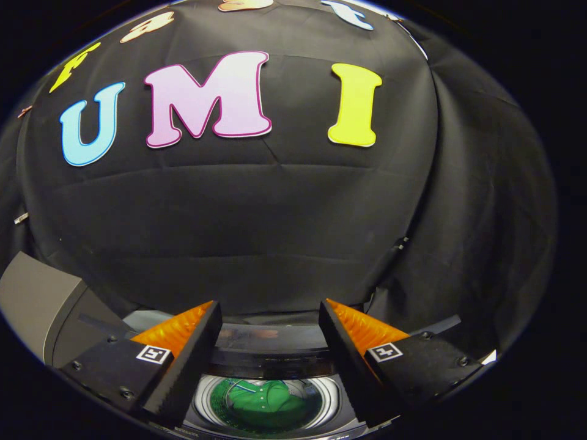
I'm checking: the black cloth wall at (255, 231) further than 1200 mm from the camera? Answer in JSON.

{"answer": false}

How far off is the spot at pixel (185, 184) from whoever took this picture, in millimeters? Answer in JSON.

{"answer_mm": 502}

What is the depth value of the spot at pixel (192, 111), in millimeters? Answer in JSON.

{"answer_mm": 399}

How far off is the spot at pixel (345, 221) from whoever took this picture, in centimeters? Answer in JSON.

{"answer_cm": 63.9}

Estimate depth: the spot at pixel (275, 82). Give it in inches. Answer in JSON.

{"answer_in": 15.8}

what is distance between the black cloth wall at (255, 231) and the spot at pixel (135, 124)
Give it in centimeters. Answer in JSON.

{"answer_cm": 55.6}

